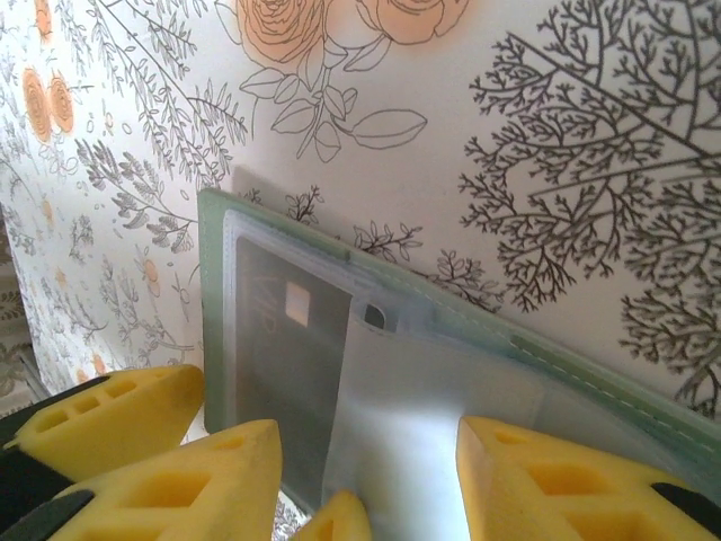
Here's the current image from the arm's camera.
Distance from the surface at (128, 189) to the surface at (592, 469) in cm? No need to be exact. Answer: Around 20 cm.
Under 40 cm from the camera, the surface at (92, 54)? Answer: yes
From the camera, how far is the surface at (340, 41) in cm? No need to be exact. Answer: The surface at (340, 41) sits about 10 cm away.
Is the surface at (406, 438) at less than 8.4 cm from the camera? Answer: no
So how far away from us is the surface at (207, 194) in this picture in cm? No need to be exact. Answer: I'd say 15 cm.
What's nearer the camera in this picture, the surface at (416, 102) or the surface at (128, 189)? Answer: The surface at (416, 102), I think.
